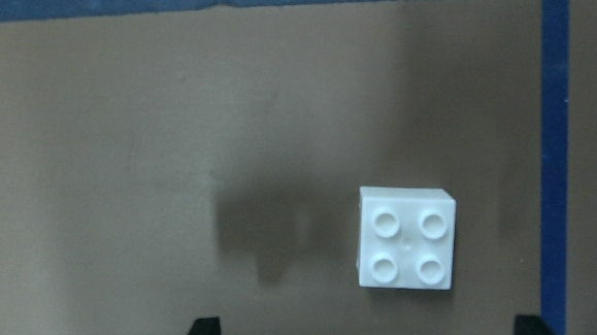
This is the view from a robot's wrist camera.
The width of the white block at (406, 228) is 3.2 cm.
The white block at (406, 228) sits 16.8 cm from the camera.
